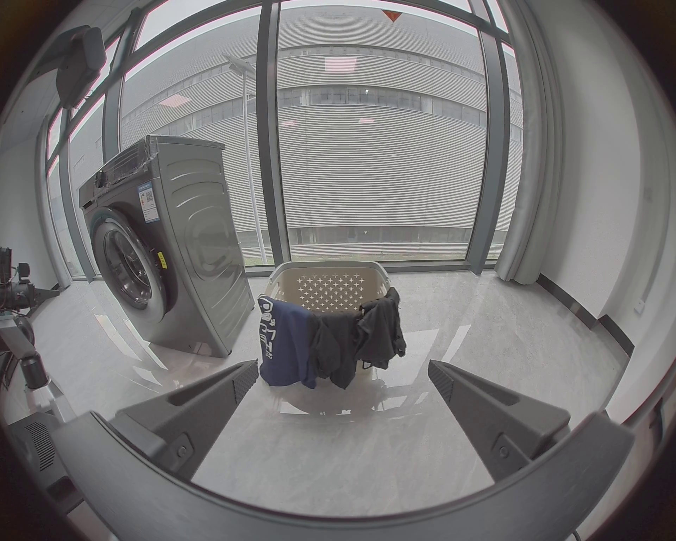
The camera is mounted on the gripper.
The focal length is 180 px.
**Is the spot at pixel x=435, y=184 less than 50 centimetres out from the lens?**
no

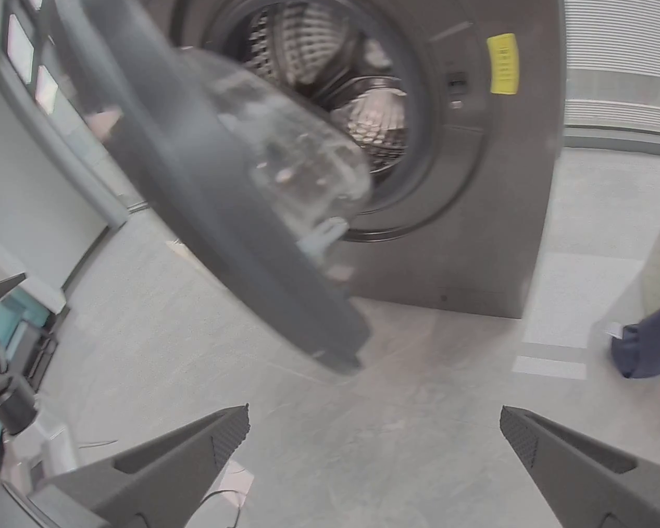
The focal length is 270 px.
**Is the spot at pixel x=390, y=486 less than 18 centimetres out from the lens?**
no

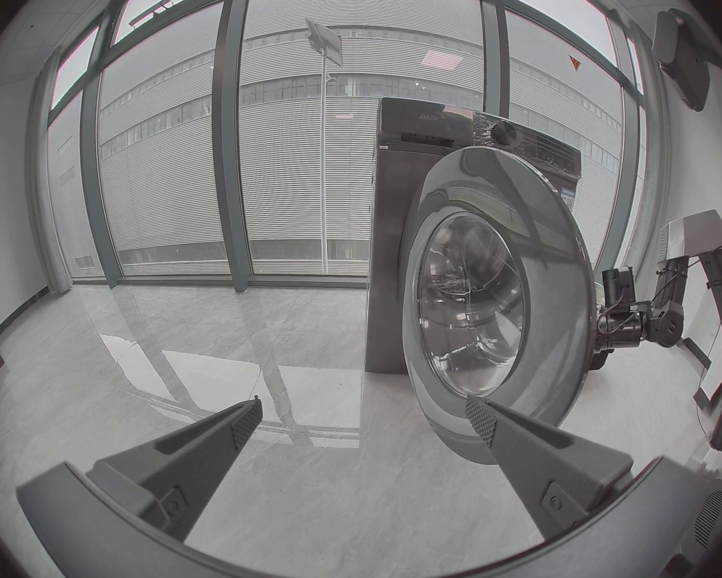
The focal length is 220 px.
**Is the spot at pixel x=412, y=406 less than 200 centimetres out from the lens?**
yes

